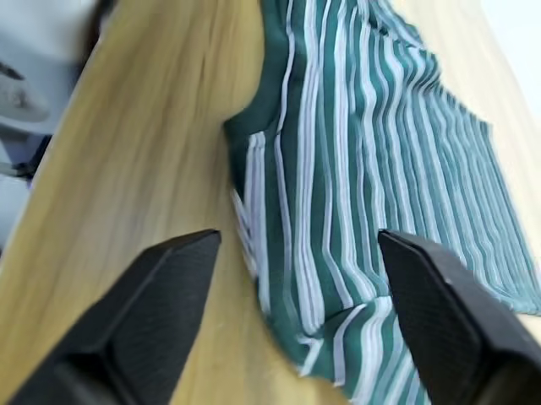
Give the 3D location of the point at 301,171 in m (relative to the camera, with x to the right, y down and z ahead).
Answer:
(0.016, -0.029, 0.167)

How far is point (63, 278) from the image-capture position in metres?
0.108

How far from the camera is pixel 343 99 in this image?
0.214 m

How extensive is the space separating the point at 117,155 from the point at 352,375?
0.171 meters

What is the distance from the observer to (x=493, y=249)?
0.295m

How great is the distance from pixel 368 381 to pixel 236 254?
0.342 ft

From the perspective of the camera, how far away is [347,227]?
0.178 metres

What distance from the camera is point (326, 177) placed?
17.6 centimetres

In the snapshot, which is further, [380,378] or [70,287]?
[380,378]

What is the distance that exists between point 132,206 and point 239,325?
0.272ft

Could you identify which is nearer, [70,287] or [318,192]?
[70,287]

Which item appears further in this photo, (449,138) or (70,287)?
(449,138)

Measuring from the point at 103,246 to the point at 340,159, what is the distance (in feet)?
0.515

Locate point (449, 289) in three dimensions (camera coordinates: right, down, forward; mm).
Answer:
(41, 17, 61)

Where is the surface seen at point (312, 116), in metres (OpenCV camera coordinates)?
(0.026, -0.072, 0.186)

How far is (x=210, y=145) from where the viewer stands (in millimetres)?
156

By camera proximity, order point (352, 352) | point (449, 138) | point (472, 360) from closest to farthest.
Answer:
point (472, 360)
point (352, 352)
point (449, 138)

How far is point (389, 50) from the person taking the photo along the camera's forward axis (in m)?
0.279

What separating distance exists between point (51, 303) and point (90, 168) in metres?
0.061

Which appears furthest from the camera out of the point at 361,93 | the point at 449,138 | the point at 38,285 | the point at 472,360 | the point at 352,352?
the point at 449,138

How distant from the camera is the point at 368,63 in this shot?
9.89 inches

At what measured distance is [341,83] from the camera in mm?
218

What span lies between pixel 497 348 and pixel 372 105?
0.227 metres
